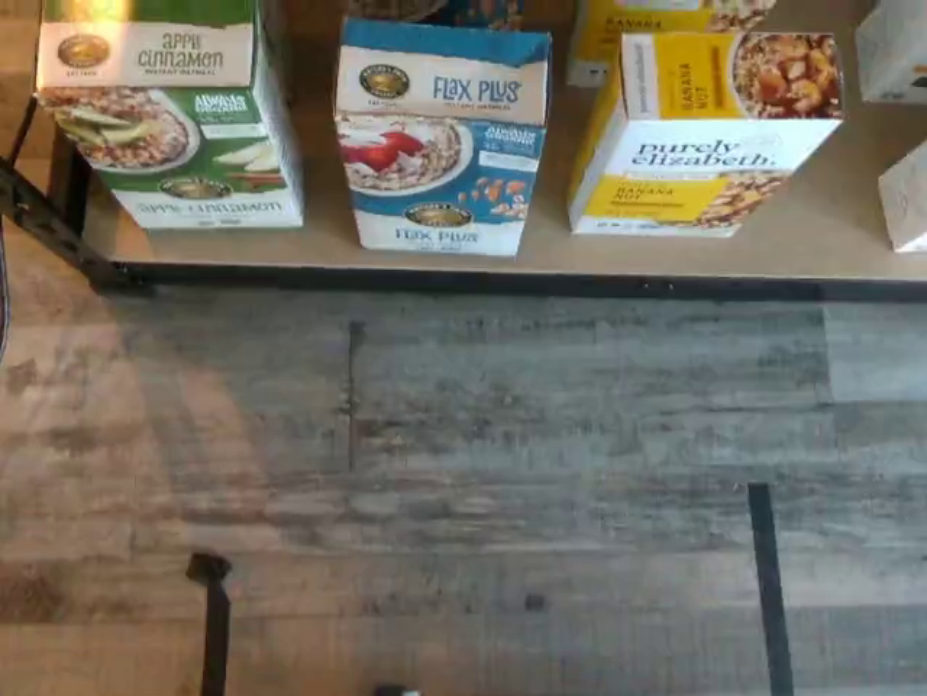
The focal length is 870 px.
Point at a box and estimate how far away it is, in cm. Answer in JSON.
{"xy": [713, 116], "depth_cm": 51.6}
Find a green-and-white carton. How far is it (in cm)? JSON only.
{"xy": [162, 87], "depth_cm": 50.0}
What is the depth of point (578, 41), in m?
0.669
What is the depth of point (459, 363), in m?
0.761
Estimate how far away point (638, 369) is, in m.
0.765
